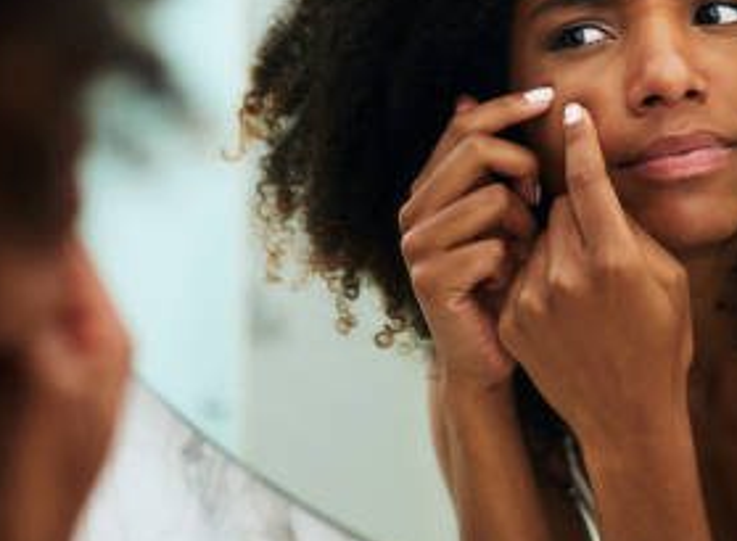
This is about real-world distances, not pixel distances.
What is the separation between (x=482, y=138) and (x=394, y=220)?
0.06m

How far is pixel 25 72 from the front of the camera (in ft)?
0.86

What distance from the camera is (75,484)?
35 cm

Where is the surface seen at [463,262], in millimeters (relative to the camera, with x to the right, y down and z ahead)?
(38, -3, 497)

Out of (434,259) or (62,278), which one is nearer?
(62,278)

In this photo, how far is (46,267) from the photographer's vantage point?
1.05ft

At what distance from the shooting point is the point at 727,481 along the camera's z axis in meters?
0.48

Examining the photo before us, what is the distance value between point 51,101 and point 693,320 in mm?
279

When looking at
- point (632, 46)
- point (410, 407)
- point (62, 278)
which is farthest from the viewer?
point (410, 407)

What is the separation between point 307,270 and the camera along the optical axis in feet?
1.75

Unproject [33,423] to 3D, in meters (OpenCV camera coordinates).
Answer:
(-0.09, 0.04, 0.34)

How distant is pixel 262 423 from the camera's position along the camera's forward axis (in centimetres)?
56

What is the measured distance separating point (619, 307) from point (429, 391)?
0.31 feet

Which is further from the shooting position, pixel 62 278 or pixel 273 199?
pixel 273 199

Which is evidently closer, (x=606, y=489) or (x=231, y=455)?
(x=606, y=489)

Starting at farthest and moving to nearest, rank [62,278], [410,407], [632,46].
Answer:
[410,407], [632,46], [62,278]

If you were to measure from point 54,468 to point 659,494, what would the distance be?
0.78ft

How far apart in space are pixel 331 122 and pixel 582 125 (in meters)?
0.11

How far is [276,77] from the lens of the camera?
0.52m

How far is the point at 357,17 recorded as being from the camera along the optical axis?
1.63 feet

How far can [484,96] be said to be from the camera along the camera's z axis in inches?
18.7

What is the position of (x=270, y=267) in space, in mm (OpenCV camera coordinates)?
(-41, -2, 545)

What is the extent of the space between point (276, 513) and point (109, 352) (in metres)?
0.22
